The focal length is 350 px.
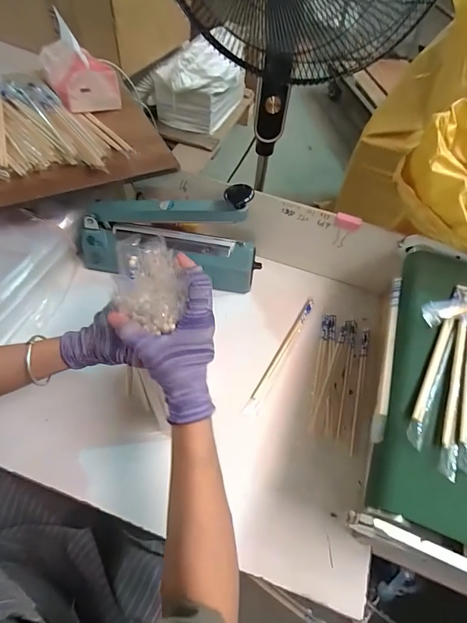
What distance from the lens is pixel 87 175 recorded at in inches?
22.20

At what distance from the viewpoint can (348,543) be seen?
0.445m

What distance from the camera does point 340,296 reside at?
0.665m

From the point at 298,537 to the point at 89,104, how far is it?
0.778m

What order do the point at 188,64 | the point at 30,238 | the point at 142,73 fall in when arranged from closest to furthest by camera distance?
the point at 30,238, the point at 188,64, the point at 142,73

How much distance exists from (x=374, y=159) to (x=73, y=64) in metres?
0.976

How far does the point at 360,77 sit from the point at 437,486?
2120 millimetres

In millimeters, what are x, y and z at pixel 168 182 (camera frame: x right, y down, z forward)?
(-119, -235, 635)

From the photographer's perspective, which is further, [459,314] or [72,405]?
[72,405]

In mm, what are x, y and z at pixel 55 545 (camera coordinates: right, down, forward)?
(-227, 299, 446)

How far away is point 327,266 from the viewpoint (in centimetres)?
67.1

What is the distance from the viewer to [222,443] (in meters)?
0.506

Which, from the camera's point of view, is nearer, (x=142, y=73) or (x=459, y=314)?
(x=459, y=314)

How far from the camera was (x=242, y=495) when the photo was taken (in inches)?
18.79

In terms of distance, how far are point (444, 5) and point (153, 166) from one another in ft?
5.845

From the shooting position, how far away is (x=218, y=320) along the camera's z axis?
61.9cm

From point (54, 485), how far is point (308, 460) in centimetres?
35.1

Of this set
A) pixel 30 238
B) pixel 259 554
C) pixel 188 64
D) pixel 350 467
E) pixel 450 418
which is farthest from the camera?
pixel 188 64

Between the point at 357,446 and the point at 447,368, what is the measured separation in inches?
6.94

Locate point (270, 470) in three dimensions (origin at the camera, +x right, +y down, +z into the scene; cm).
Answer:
(5.4, 22.7, 49.9)

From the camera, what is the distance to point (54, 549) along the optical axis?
1.461ft

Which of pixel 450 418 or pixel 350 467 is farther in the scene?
pixel 350 467

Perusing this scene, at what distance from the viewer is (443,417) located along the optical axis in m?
0.386
